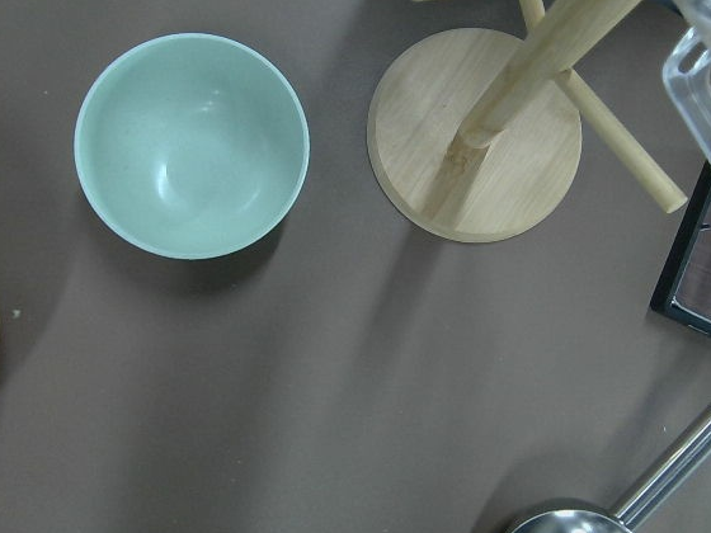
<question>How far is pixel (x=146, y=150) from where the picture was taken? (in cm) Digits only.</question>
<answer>37.8</answer>
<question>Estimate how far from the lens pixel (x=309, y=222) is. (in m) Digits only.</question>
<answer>0.400</answer>
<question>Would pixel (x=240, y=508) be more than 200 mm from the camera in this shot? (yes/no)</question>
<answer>Yes</answer>
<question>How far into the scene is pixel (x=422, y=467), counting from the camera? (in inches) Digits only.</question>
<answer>15.4</answer>
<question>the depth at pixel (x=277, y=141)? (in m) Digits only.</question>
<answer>0.369</answer>
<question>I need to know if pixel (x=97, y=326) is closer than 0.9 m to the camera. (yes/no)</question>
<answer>Yes</answer>
